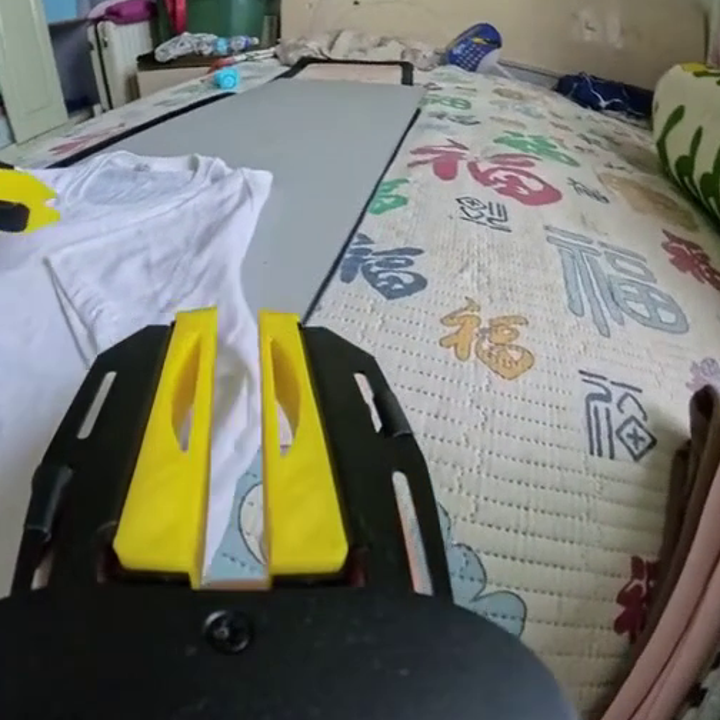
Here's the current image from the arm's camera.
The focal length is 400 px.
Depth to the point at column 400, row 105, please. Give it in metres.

approx. 1.083 m

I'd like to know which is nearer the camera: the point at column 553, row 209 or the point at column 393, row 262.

the point at column 393, row 262

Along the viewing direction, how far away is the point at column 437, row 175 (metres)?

approx. 0.679 m

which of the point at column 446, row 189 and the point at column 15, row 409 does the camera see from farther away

the point at column 446, row 189

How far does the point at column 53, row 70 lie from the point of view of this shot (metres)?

approx. 2.207 m

